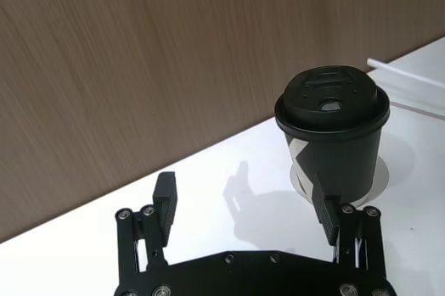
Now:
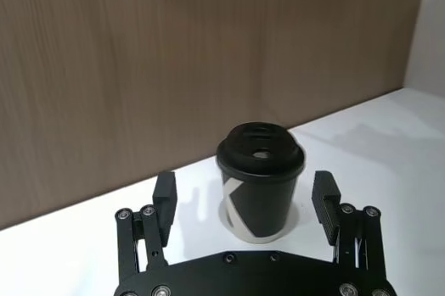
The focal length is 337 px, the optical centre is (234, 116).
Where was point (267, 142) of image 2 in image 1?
[336, 89]
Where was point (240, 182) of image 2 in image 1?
[306, 143]
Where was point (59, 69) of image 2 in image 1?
[94, 41]
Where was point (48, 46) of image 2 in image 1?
[77, 16]
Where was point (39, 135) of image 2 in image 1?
[90, 112]
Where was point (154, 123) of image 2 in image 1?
[209, 84]
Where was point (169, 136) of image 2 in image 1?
[228, 96]
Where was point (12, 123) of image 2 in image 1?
[61, 104]
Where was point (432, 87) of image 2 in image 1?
out of view
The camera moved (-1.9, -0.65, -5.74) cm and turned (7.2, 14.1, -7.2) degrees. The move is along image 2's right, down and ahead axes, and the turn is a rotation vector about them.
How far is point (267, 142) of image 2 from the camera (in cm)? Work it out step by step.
Same point in image 1: (336, 89)
Lens distortion: small
With the camera's turn undone = (336, 89) rotated by (-7.2, -14.1, 7.2) degrees = (250, 139)
Parallax in x = 250 - 267 = -17 px
Pixels from centre = 250 - 234 = 16 px
Depth = (focal length · move right - pixels from centre · move ahead) / parallax = (337 · (-1.9) - 16 · (-5.74)) / (-17) = (-640.3 - (-91.84)) / (-17) = -548.46 / (-17) = 32.3 cm
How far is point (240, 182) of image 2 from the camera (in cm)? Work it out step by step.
Same point in image 1: (306, 143)
Lens distortion: small
With the camera's turn undone = (306, 143) rotated by (-7.2, -14.1, 7.2) degrees = (216, 189)
Parallax in x = 216 - 240 = -24 px
Pixels from centre = 216 - 234 = -18 px
Depth = (focal length · move right - pixels from centre · move ahead) / parallax = (337 · (-1.9) - (-18) · (-5.74)) / (-24) = (-640.3 - 103.32) / (-24) = -743.62 / (-24) = 31.0 cm
